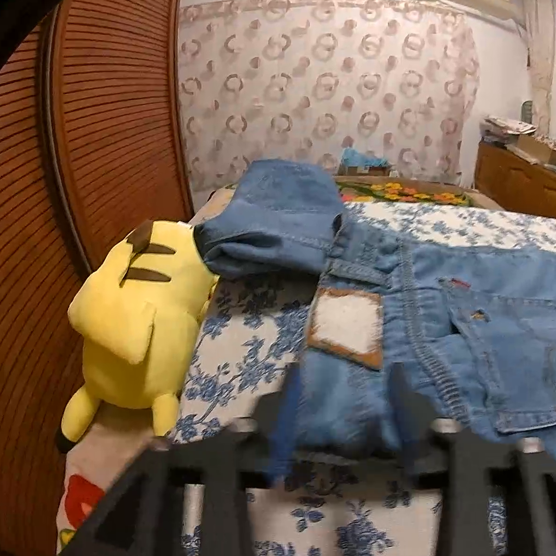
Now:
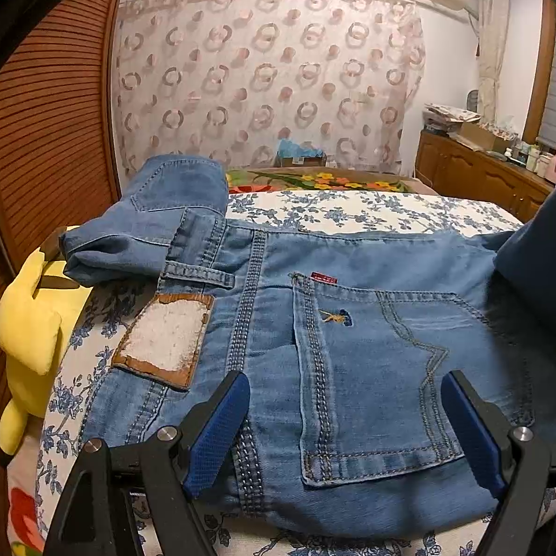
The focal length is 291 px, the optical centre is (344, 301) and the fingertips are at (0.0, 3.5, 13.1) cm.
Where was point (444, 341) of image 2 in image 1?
[553, 336]
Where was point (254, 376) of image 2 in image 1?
[448, 356]
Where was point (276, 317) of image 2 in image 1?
[439, 312]
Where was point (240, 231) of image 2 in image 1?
[388, 238]
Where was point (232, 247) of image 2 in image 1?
[383, 252]
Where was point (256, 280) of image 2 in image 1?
[411, 281]
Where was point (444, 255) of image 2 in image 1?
[539, 268]
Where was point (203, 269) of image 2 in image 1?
[366, 269]
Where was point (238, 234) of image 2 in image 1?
[387, 241]
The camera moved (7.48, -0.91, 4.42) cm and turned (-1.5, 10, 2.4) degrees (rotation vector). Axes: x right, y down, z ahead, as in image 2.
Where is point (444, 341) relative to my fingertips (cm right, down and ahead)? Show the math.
Same point in image 1: (553, 336)
Lens distortion: too large to triangulate
Depth by eye ~ 18.7 cm
Right of the camera ~ 6.8 cm
Down from the camera ~ 2.7 cm
From the fingertips = (right, down, depth) - fingertips = (6.8, 2.7, 18.7) - (0.0, 3.5, 13.1) = (6.8, -0.8, 5.6) cm
If I closed now, would that point be between the fingertips? no
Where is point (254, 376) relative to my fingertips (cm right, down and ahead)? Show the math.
Same point in image 1: (448, 356)
Lens distortion: too large to triangulate
Depth by eye ~ 13.9 cm
Right of the camera ~ -4.5 cm
Down from the camera ~ 3.8 cm
From the fingertips = (right, down, depth) - fingertips = (-4.5, 3.8, 13.9) - (0.0, 3.5, 13.1) = (-4.5, 0.3, 0.8) cm
If I closed now, would that point be between the fingertips? maybe
